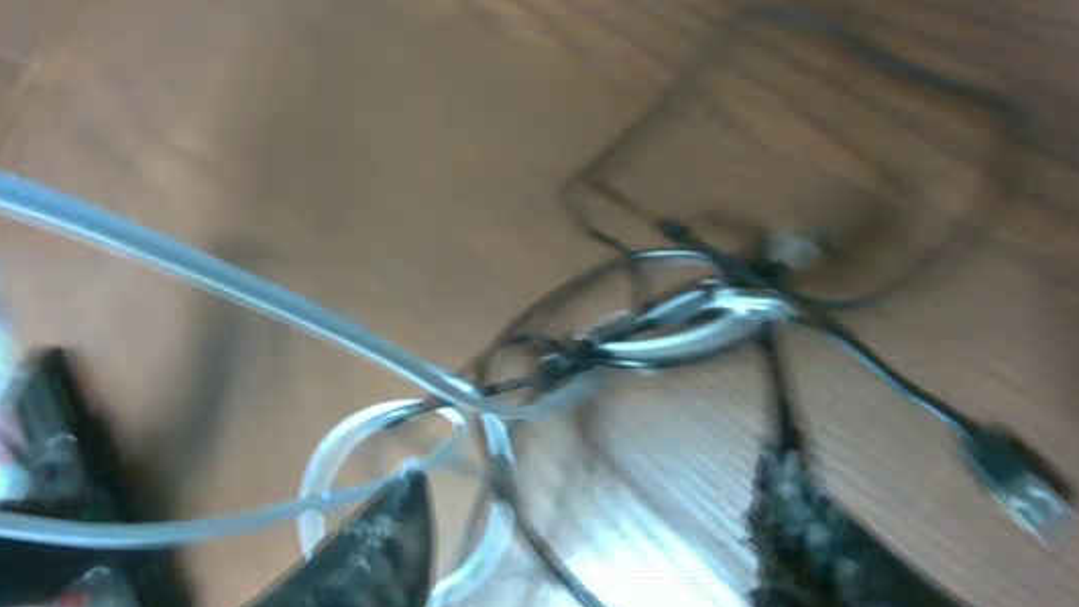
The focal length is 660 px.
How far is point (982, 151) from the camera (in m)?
0.223
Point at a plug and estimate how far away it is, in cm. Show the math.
Position in the image: (1018, 479)
Edges: (996, 499), (1038, 457)
Apparent size = sqrt((1038 - 996)^2 + (499 - 457)^2) = 59 px
Physical size ≈ 1.7 cm
Depth = focal length * physical size / apparent size = 660 * 1.7 / 59 = 19.0 cm
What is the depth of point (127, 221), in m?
0.537
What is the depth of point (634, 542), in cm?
25.4
